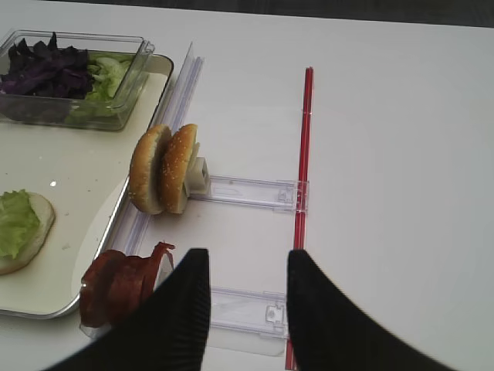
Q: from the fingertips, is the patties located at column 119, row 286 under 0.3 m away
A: yes
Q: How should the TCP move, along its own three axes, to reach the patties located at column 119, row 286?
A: 0.100 m left / 0.115 m down / 0.143 m forward
